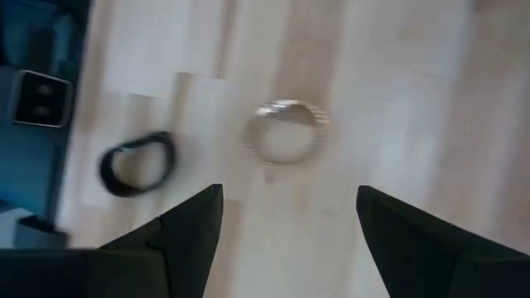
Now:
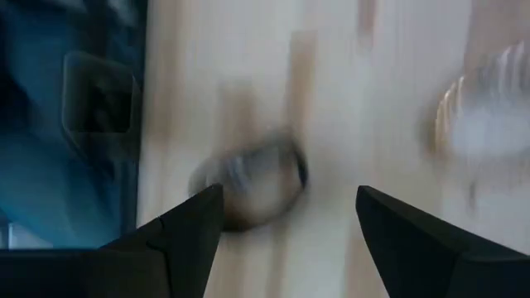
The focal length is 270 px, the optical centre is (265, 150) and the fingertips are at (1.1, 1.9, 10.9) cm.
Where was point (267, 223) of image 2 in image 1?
[152, 188]
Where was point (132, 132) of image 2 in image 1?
[63, 122]
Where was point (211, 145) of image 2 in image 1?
[117, 134]
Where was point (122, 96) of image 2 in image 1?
[59, 97]
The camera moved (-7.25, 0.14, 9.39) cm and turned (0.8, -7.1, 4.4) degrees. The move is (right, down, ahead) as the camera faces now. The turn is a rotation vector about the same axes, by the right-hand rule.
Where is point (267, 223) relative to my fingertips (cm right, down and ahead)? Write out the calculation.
Match in image 1: (152, 188)
Lens distortion: small
Without the rotation = (152, 188) rotated by (-0.8, 7.1, -4.4) degrees = (193, 197)
Disparity in x = 193 - 267 = -74 px
Pixels from centre = 193 - 265 = -72 px
Depth = (focal length * move right - pixels from centre * move ahead) / disparity = (270 * (-7.25) - (-72) * 9.39) / (-74) = (-1957.5 - (-676.08)) / (-74) = -1281.42 / (-74) = 17.3 cm
Right of the camera = (x - centre x) * depth / focal length = (267 - 265) * 17.3 / 270 = 0.1 cm
Down from the camera = (y - centre y) * depth / focal length = (223 - 150) * 17.3 / 270 = 4.7 cm
From the fingertips = (right, down, depth) - fingertips = (0.1, 4.7, 17.3) - (1.1, 1.9, 10.9) = (-1.0, 2.8, 6.4) cm
Is that point where the fingertips would close? no
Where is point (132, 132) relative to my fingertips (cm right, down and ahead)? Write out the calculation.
Match in image 1: (63, 122)
Lens distortion: small, but the parallax is too slight for a reliable depth
Depth ≈ 17.6 cm
Right of the camera = (x - centre x) * depth / focal length = (132 - 265) * 17.6 / 270 = -8.7 cm
Down from the camera = (y - centre y) * depth / focal length = (132 - 150) * 17.6 / 270 = -1.2 cm
From the fingertips = (right, down, depth) - fingertips = (-8.7, -1.2, 17.6) - (1.1, 1.9, 10.9) = (-9.8, -3.1, 6.7) cm
Is that point where the fingertips would close? no
